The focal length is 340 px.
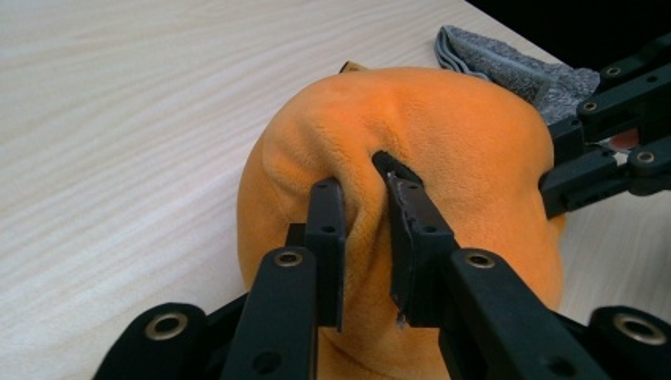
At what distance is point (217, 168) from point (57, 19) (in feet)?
0.53

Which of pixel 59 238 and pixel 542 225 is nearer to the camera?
pixel 542 225

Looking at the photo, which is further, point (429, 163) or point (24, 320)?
point (24, 320)

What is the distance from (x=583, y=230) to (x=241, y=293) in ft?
0.76

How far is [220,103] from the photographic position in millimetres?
220

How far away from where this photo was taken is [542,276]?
0.12m

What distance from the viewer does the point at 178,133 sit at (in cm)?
19.8

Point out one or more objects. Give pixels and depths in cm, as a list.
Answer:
- orange plush toy (442, 125): 11.8 cm
- grey cloth (507, 64): 25.9 cm

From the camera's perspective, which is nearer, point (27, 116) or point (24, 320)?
point (24, 320)

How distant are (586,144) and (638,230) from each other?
0.15 metres

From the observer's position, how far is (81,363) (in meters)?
0.12

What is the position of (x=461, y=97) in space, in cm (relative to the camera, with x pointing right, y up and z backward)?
(4.8, 3.5, -12.9)

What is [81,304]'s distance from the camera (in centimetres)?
13.5

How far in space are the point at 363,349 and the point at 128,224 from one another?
126 mm

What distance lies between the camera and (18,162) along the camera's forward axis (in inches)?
6.42

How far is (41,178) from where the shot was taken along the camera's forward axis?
0.530ft

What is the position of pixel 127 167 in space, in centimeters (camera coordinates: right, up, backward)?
(-10.7, 1.1, -17.6)

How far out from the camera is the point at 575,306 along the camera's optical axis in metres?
0.20
